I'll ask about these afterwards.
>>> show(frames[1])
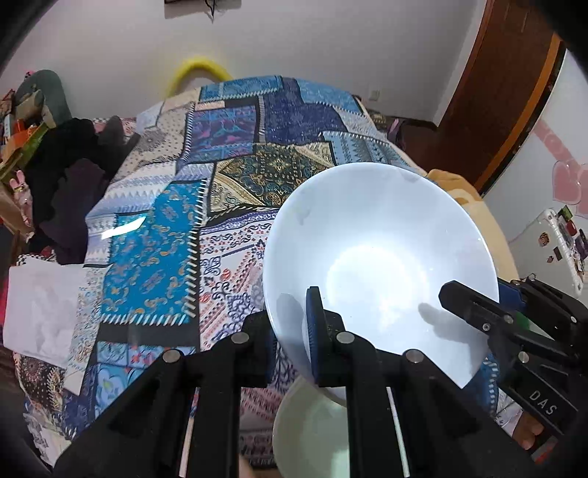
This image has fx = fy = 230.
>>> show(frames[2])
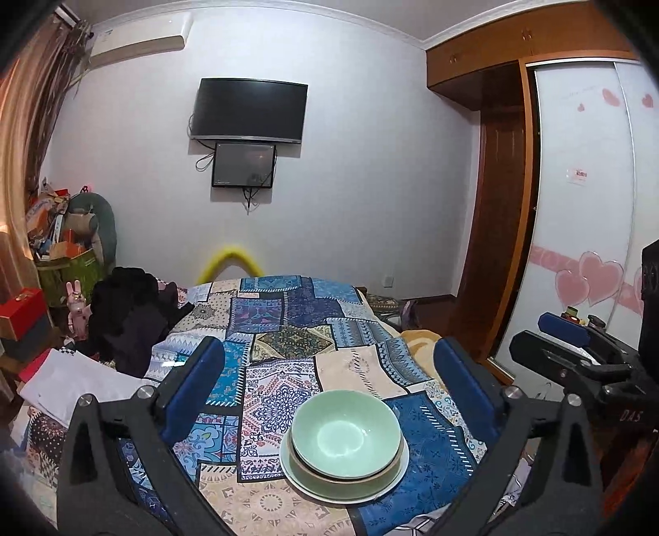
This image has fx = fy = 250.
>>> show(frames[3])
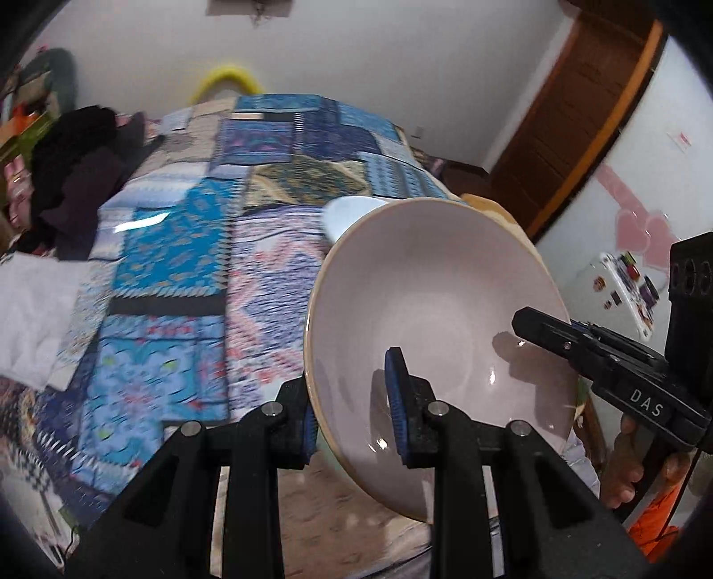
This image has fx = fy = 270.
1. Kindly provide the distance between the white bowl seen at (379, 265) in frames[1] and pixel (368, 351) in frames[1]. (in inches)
3.3 in
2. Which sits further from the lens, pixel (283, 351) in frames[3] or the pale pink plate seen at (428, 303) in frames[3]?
pixel (283, 351) in frames[3]
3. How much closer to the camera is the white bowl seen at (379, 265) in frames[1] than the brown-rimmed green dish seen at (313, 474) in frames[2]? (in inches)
3.2 in
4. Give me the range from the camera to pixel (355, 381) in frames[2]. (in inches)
20.5 in
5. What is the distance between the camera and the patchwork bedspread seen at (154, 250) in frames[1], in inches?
11.2 in
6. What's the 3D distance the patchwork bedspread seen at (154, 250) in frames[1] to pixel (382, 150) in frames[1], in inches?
19.7 in
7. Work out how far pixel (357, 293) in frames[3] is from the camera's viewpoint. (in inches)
4.7 in
